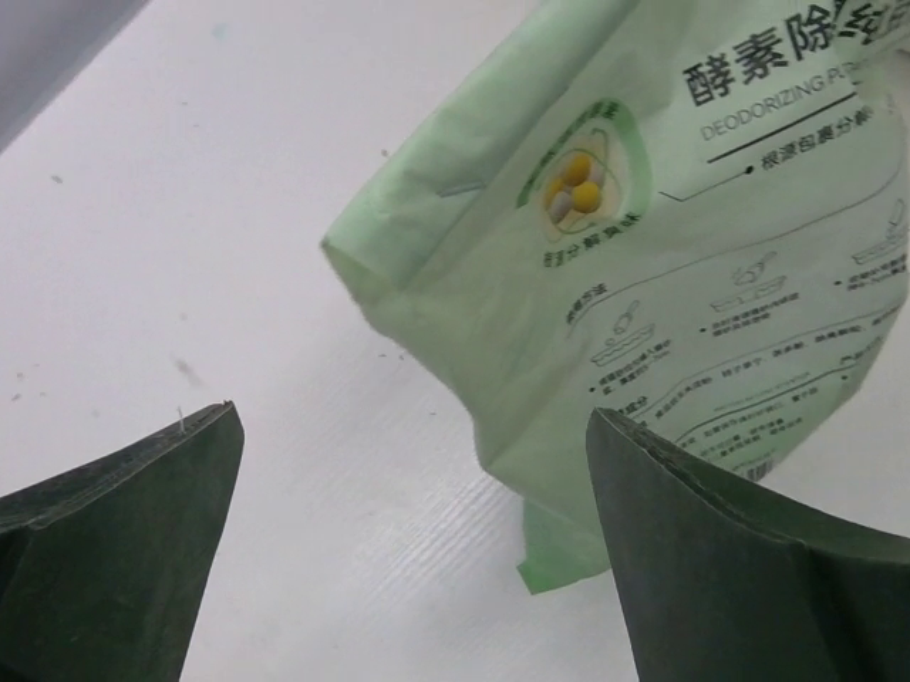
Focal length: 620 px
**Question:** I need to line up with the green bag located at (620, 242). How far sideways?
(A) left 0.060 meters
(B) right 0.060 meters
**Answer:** (B) right 0.060 meters

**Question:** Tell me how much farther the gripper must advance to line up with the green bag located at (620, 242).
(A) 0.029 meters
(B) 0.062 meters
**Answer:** (B) 0.062 meters

